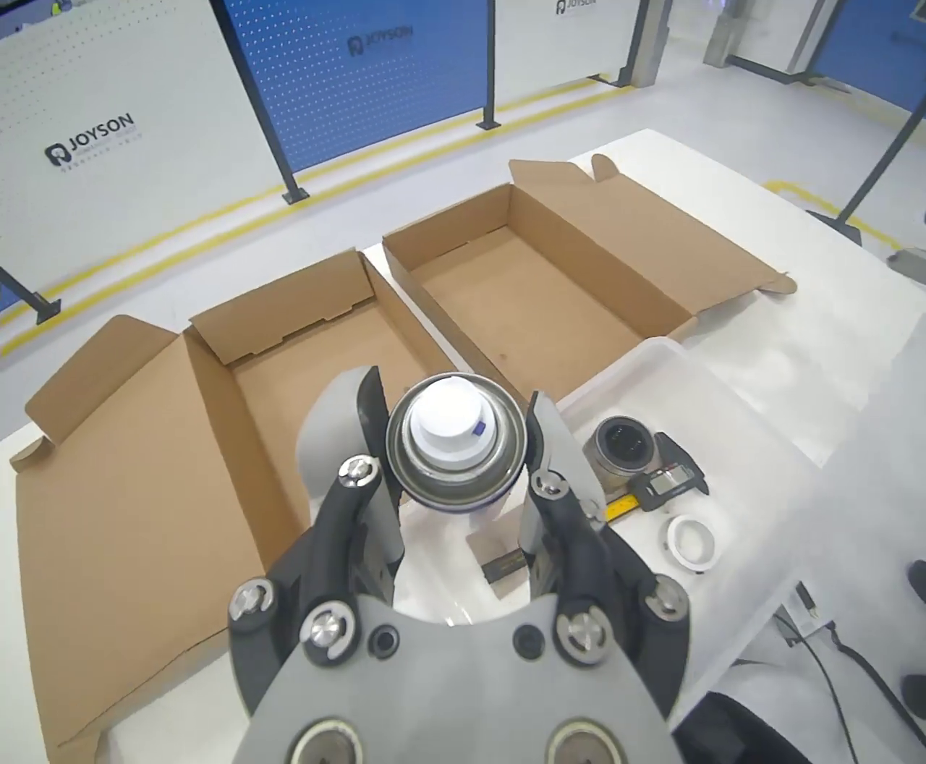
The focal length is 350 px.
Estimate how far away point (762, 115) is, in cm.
240.8
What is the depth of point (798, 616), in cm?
79.4
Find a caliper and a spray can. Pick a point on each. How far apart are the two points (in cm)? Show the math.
Caliper: pixel (668, 483), depth: about 32.4 cm
Spray can: pixel (453, 451), depth: about 10.6 cm
Difference across the image: about 21.3 cm
Depth difference = 32.4 - 10.6 = 21.8 cm
Distance = sqrt(difference across the image^2 + depth difference^2) = sqrt(21.3^2 + 21.8^2) = 30.5 cm
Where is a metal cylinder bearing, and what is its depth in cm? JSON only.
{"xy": [622, 451], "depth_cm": 29.8}
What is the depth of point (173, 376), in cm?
34.8
